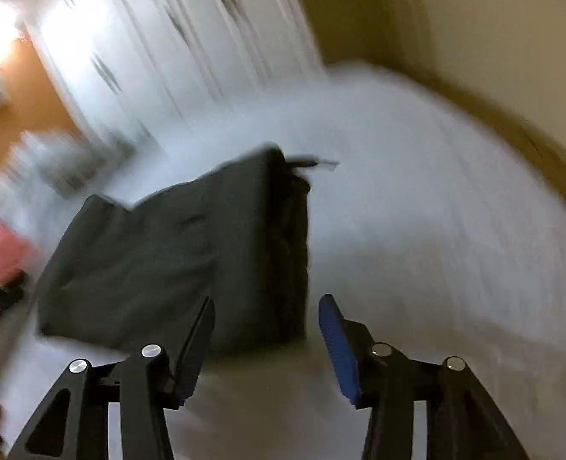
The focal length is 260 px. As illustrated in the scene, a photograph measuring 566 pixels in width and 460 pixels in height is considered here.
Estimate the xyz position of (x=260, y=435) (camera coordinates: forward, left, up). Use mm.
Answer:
(213, 19, -216)

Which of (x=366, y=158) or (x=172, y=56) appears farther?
(x=172, y=56)

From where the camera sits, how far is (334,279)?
346 mm

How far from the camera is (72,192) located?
1019mm

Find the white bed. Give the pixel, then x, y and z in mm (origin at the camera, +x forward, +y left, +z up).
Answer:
[435,211], at (366, -244, 30)

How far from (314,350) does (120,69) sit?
254.2cm

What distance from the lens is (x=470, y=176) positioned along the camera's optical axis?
0.389 meters

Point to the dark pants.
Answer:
(181, 253)

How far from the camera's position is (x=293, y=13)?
4.748 ft

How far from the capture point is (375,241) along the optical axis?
37.1 cm

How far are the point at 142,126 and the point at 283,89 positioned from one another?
4.367ft

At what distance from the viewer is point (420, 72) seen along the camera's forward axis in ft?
7.797

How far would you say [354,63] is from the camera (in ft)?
9.580

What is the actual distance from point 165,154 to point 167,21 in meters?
1.287

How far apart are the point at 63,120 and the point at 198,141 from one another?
1.651 meters

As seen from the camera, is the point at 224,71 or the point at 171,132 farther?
the point at 171,132

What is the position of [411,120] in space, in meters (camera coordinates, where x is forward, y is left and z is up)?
(0.626, -0.366, 0.306)

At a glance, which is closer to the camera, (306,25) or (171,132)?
(306,25)

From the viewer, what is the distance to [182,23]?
1.465 metres
